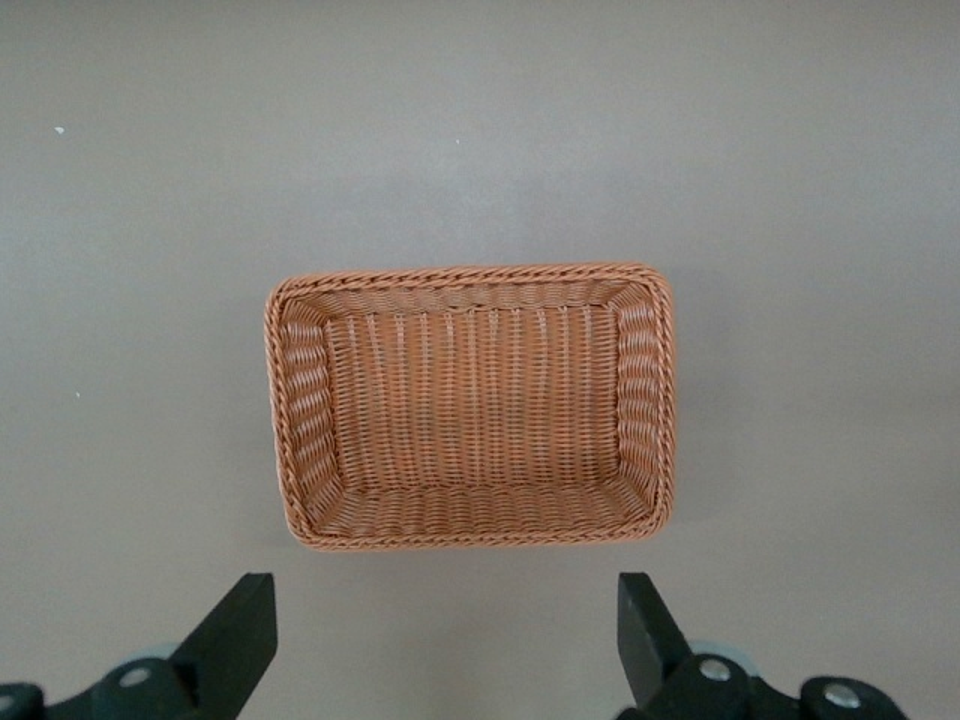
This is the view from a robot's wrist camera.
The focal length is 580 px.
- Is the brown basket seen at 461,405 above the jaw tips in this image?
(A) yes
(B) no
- A
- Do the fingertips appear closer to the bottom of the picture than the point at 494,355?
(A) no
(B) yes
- B
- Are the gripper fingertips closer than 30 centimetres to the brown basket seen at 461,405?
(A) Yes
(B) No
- B
